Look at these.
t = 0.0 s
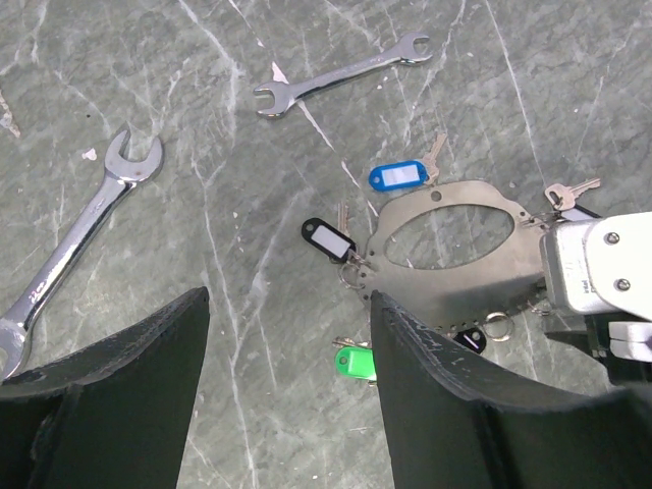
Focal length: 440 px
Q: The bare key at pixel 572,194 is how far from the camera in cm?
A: 38.4 centimetres.
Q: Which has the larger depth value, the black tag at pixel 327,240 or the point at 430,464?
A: The black tag at pixel 327,240.
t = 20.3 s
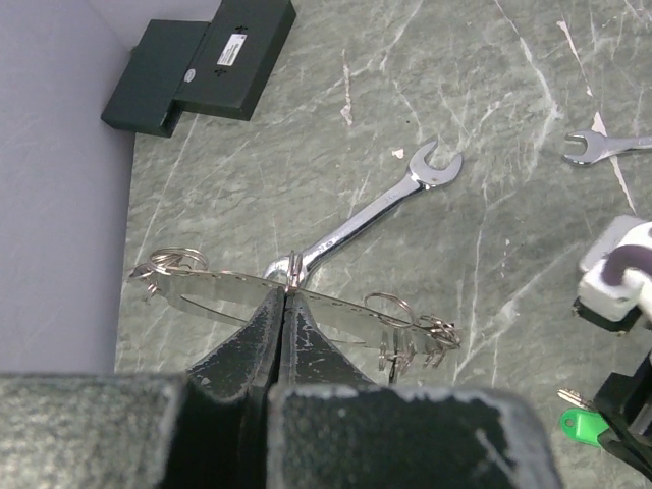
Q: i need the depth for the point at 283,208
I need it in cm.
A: 46.3 centimetres.
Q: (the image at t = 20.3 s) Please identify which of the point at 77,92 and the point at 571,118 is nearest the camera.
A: The point at 571,118.
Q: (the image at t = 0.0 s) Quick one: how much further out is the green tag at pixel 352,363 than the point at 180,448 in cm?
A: 22.1 centimetres.
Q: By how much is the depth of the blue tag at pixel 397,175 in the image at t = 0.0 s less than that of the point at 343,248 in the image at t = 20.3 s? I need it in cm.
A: 5.7 centimetres.
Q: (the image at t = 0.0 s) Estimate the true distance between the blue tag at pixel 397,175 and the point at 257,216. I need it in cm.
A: 12.2 centimetres.
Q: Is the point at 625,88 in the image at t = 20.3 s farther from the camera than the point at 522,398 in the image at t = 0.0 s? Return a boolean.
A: True
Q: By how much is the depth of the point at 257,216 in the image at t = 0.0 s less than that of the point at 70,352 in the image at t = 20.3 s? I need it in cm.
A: 7.4 centimetres.
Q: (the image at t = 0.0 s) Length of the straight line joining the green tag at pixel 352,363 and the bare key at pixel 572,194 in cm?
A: 23.7 centimetres.
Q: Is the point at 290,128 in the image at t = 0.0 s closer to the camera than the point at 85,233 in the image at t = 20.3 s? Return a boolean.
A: True
